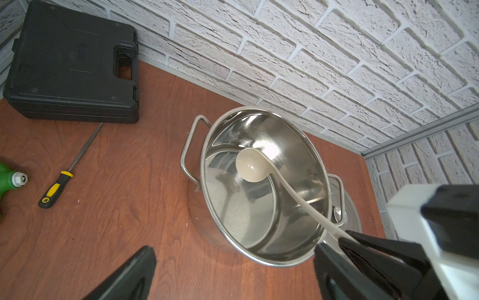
How far are the tips of the gripper jaws from the pot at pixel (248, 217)?
Options: 13.1 inches | 7.9 inches | 21.8 inches | 36.2 inches

13.1 inches

How far are the tips of the gripper jaws from the yellow-and-black handle?
Options: 28.8 inches | 14.3 inches | 7.1 inches | 3.5 inches

14.3 inches

